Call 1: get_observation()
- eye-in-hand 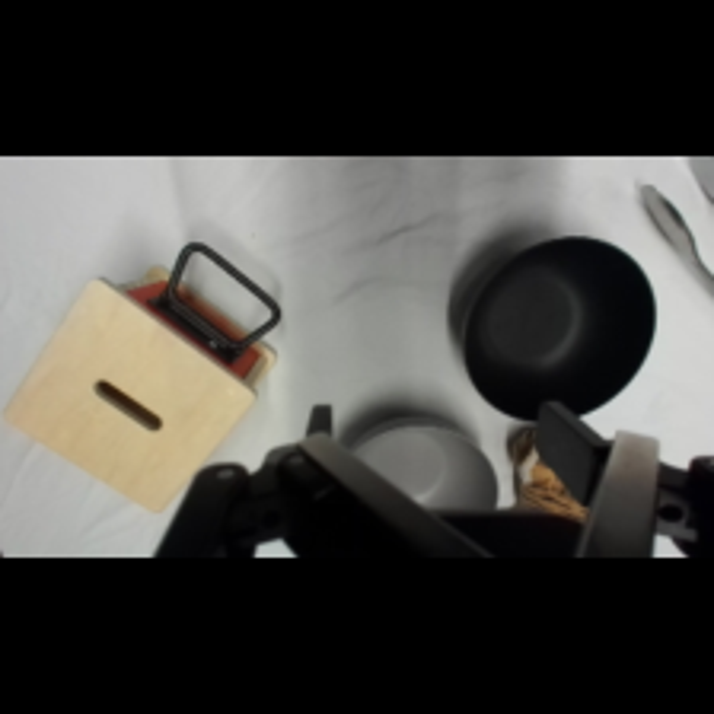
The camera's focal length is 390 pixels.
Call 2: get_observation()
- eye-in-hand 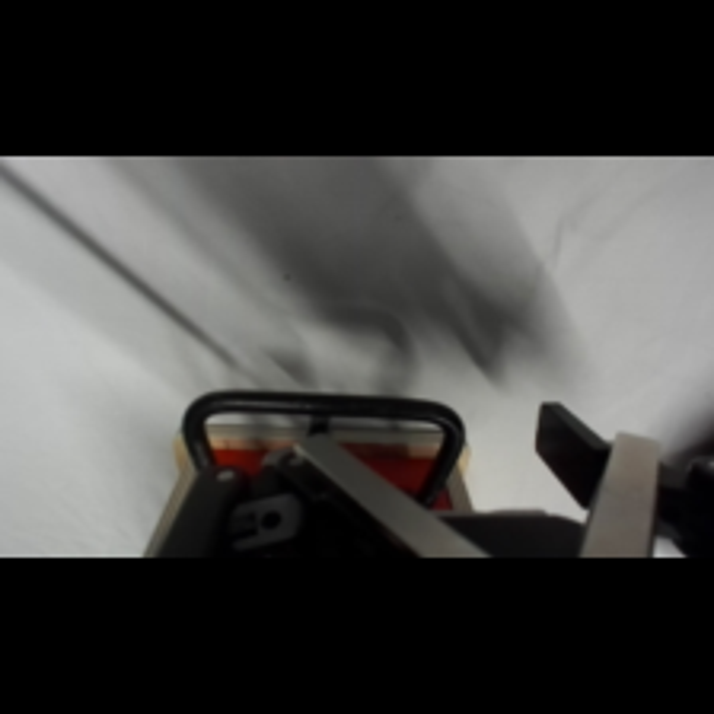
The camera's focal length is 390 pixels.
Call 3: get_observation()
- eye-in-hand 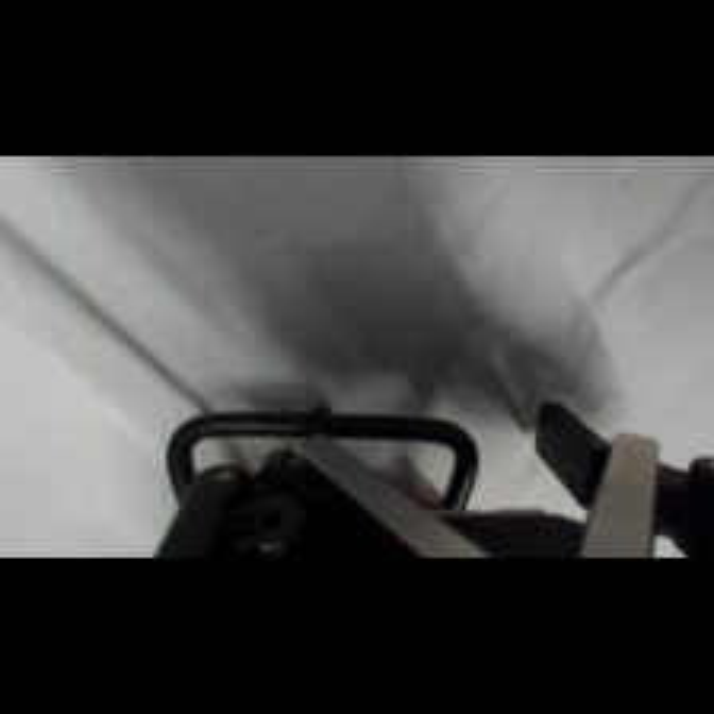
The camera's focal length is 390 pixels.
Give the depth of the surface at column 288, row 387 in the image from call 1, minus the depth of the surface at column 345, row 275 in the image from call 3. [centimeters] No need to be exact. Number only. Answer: 30
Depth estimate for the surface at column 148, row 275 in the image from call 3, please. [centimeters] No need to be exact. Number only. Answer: 13
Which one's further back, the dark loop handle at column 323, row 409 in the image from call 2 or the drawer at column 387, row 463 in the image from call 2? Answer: drawer
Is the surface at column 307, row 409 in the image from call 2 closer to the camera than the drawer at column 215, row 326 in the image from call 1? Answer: yes
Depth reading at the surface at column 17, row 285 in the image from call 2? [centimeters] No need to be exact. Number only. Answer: 16
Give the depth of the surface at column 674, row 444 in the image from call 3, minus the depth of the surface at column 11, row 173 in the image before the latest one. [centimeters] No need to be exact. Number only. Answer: 3
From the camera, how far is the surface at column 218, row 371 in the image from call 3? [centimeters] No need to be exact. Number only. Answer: 15
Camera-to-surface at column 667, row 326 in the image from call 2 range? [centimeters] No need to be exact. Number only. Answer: 18
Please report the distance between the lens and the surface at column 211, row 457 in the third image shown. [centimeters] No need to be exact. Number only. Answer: 16
